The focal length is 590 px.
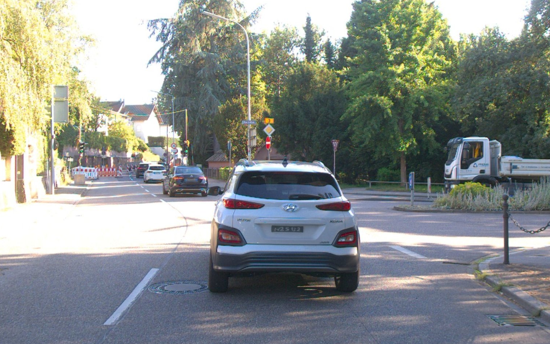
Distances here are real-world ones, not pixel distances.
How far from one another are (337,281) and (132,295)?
2401 mm

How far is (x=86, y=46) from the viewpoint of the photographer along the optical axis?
124 ft

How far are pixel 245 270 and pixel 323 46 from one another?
2912 inches

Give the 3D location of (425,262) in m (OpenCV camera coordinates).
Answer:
(2.46, 1.41, 9.57)

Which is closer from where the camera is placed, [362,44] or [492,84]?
[492,84]

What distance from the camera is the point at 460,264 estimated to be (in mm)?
9491

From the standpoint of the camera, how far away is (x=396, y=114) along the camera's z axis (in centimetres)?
3909

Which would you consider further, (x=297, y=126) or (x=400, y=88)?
(x=297, y=126)

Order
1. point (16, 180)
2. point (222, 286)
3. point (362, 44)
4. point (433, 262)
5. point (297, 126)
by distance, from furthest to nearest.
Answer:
point (297, 126)
point (362, 44)
point (16, 180)
point (433, 262)
point (222, 286)

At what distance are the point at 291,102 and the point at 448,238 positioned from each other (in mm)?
30165

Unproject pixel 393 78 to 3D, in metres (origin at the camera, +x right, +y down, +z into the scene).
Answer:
(7.54, -5.66, 37.21)

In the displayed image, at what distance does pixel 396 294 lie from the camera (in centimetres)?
695

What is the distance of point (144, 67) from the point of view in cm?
6852

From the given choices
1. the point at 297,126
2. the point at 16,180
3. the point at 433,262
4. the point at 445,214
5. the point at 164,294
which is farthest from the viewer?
the point at 297,126

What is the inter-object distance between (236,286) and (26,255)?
16.7 ft

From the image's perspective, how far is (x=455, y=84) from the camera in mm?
38225

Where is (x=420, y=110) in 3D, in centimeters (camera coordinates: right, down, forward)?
(982, -397, 3948)

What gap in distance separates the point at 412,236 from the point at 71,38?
31859mm

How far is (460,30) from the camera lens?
1771 inches

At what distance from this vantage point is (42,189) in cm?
3022

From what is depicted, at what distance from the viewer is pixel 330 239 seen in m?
6.38

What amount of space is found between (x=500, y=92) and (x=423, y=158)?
1348 centimetres

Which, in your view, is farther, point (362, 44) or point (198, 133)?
point (198, 133)
